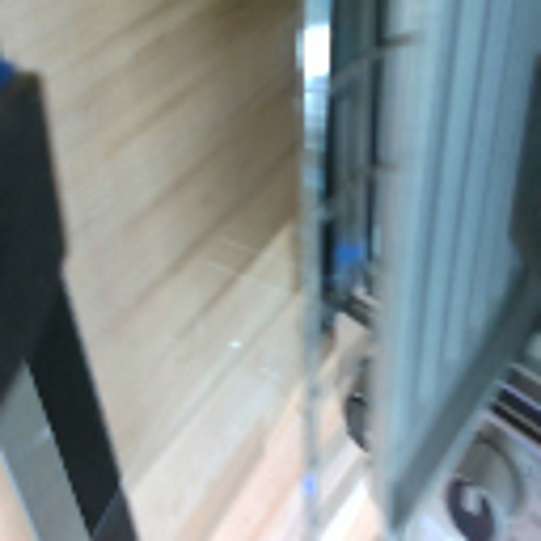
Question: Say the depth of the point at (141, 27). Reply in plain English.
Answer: Looking through the camera, the point at (141, 27) is about 194 millimeters away.

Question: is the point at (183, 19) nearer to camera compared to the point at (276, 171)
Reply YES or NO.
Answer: YES

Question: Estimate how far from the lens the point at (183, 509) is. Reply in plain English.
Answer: Measured from the camera, the point at (183, 509) is 286 millimeters away.

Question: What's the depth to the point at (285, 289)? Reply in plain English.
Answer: From the lens, the point at (285, 289) is about 308 millimeters away.

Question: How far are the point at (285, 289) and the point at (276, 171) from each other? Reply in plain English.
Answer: The point at (285, 289) and the point at (276, 171) are 59 millimeters apart.

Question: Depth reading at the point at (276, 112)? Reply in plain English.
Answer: The distance from the camera to the point at (276, 112) is 263 millimeters.

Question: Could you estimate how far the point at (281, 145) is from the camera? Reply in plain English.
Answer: The camera sees the point at (281, 145) at a depth of 272 millimeters.

